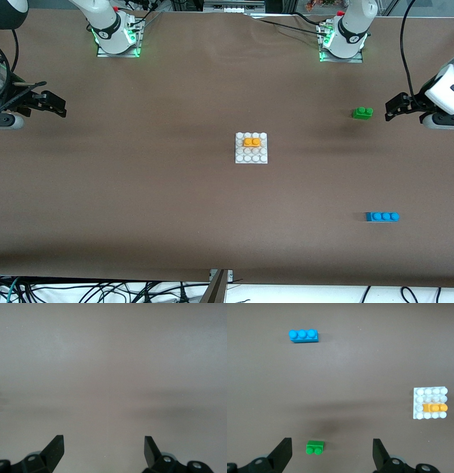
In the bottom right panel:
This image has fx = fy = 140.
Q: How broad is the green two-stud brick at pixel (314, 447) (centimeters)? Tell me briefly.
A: The green two-stud brick at pixel (314, 447) has a width of 6.5cm.
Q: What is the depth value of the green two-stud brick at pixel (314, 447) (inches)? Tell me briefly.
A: The range from the camera to the green two-stud brick at pixel (314, 447) is 20.3in.
